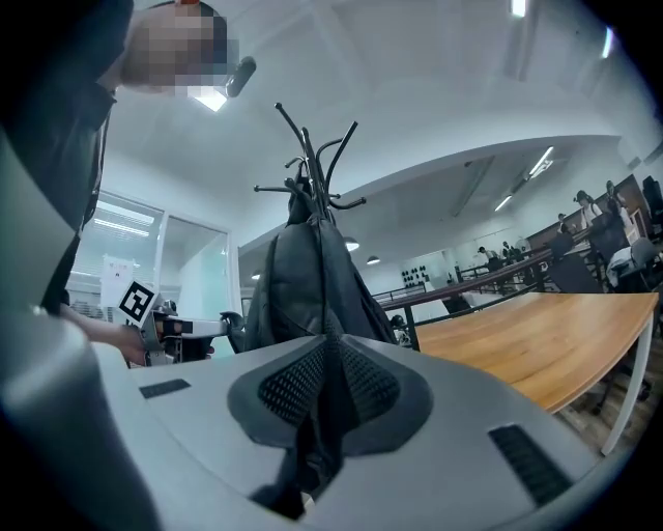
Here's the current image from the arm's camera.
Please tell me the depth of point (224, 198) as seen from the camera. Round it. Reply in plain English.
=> In this image, the depth of point (224, 198) is roughly 213 centimeters.
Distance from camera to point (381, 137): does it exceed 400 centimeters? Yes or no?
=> no
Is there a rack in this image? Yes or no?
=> yes
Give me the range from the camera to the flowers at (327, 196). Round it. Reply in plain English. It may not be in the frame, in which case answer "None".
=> None
